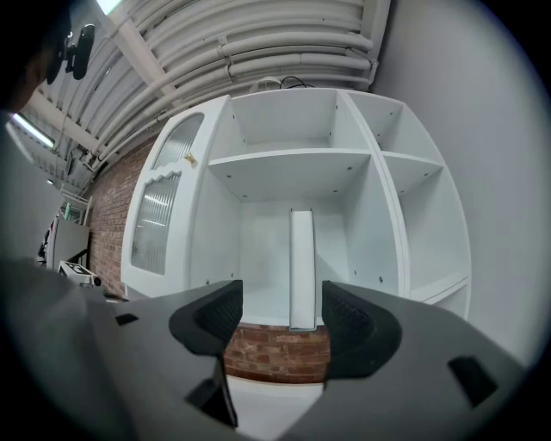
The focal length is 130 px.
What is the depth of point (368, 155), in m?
0.240
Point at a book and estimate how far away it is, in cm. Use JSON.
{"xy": [301, 268], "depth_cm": 15.9}
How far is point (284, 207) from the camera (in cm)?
48.3
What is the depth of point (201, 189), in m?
0.264
